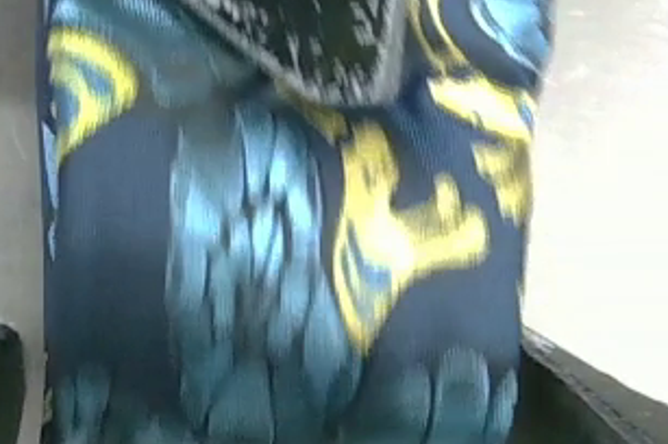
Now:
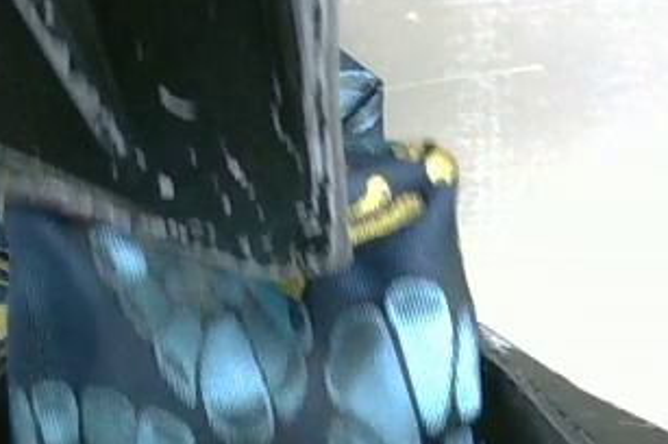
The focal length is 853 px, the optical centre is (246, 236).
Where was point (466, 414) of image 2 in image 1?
moved
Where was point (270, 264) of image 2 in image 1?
moved
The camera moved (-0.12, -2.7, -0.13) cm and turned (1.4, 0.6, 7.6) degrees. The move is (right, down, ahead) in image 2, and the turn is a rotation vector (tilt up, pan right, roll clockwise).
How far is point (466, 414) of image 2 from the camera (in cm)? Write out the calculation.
Same point in image 1: it moved, so can't triangulate
Depth ≈ 10.7 cm
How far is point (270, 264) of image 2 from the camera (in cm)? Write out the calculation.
Same point in image 1: it moved, so can't triangulate
Depth ≈ 10.1 cm
